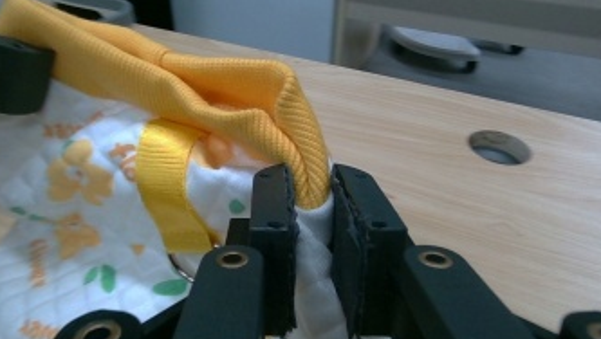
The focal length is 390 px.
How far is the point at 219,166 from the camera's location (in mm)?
99

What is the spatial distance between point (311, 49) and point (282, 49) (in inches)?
4.20

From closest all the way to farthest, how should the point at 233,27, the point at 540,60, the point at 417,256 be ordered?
the point at 417,256
the point at 233,27
the point at 540,60

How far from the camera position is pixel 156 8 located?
47.93 inches

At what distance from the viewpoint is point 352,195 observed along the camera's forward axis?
89 millimetres

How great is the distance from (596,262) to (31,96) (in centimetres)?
30.3

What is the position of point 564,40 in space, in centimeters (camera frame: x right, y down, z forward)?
(73.1, -35.9, 113.6)

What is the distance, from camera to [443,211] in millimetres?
278

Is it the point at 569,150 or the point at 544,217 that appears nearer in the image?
the point at 544,217

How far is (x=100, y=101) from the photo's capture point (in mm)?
114

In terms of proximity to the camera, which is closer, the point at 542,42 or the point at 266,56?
the point at 266,56

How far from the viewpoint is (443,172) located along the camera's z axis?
31.1 centimetres

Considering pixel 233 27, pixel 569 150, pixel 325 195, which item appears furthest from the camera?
pixel 233 27

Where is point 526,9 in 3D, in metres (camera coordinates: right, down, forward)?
(0.628, -0.447, 1.136)

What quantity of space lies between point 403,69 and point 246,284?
174.0 centimetres

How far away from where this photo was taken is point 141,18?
1.18 meters

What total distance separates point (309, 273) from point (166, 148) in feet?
0.15

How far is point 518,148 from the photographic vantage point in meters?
0.34

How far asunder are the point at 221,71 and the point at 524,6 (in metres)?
1.29

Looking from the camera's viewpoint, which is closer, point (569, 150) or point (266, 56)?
point (569, 150)

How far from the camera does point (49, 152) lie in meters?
0.12

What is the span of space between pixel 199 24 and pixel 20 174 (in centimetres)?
144.6

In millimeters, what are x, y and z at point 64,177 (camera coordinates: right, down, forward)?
(-74, 3, 118)
